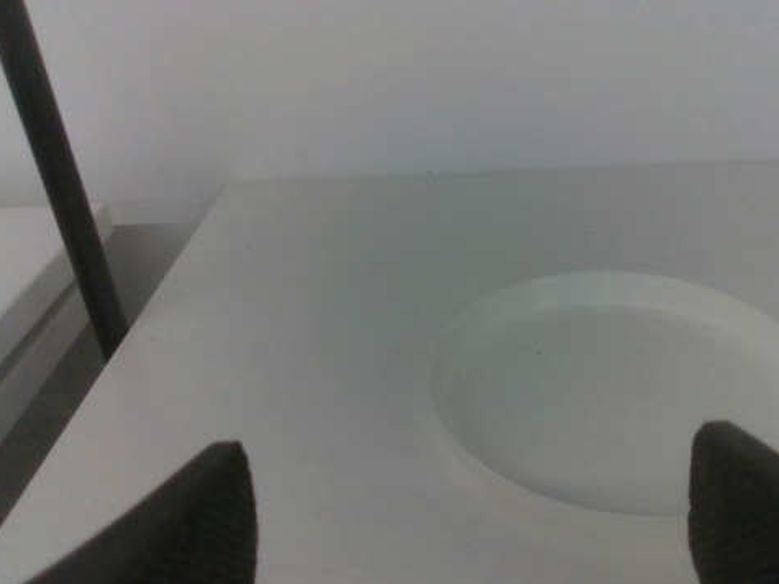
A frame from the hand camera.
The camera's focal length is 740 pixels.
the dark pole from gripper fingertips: 14.0 inches
